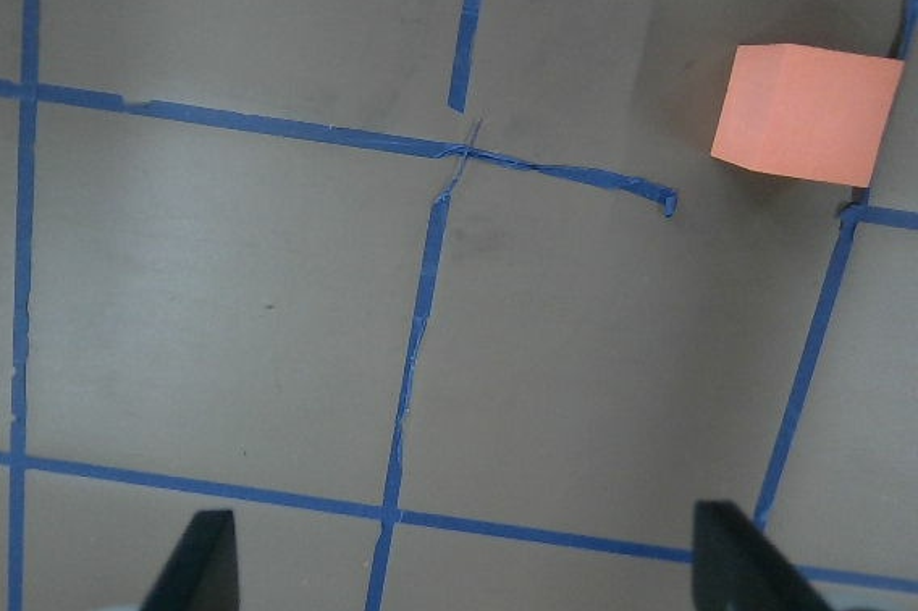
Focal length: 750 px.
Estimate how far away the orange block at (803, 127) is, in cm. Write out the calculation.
True size ≈ 6.3 cm
Endpoints: (796, 178), (816, 48)
Size in the image = sqrt((816 - 796)^2 + (178 - 48)^2) = 132 px
Depth = focal length * true size / size in the image = 750 * 6.3 / 132 = 35.8 cm
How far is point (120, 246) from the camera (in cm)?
45.0
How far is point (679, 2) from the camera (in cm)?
40.8
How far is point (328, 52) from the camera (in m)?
0.42
